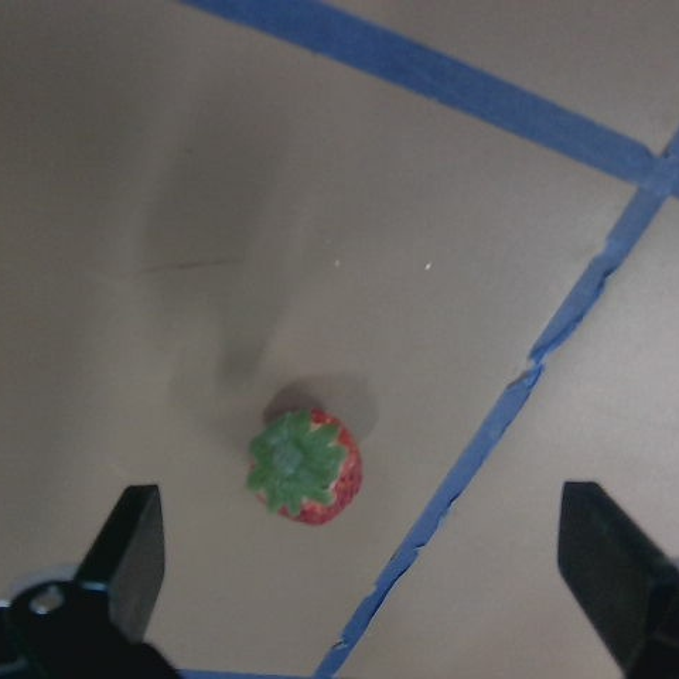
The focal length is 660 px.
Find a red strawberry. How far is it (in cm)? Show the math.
Location: (307, 466)
Edges: (268, 428), (345, 505)
Size in the image = sqrt((345 - 268)**2 + (505 - 428)**2) = 109 px
Actual size ~ 2.9 cm
Distance = focal length * actual size / size in the image = 660 * 2.9 / 109 = 17.6 cm
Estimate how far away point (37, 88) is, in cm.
13.6
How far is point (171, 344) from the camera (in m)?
0.175
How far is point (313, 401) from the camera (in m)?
0.194
